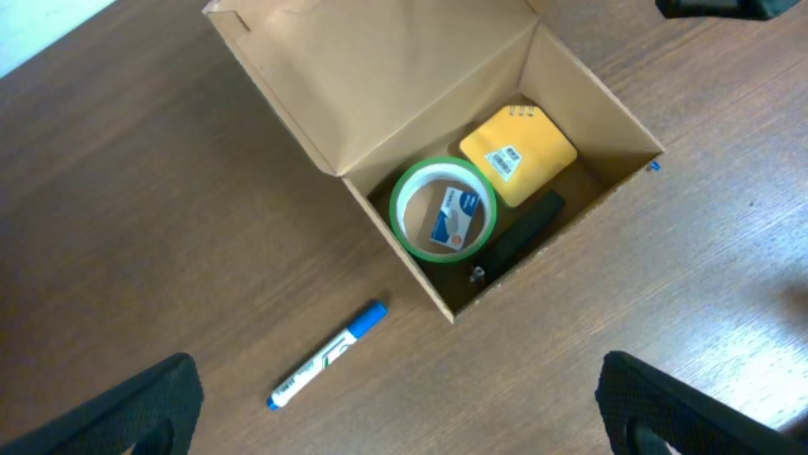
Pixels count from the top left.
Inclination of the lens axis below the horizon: 79°
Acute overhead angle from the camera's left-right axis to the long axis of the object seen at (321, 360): 41°
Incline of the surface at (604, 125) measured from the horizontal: 89°
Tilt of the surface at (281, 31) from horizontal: 10°
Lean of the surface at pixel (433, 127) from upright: 2°
